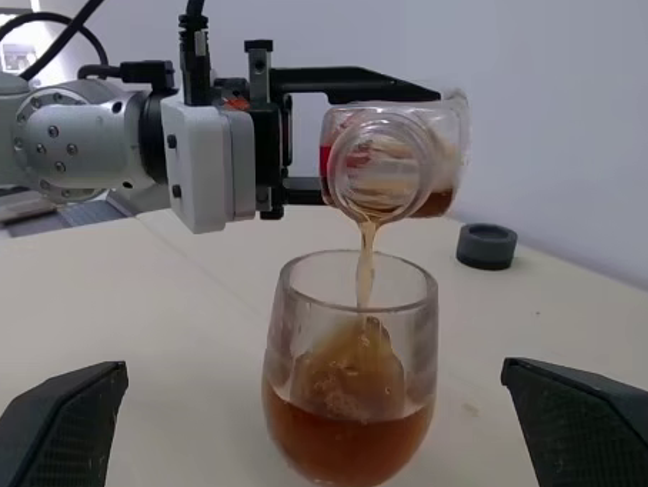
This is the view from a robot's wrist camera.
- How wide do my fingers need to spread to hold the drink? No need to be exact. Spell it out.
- Five centimetres.
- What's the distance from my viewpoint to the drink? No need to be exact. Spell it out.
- Twenty centimetres.
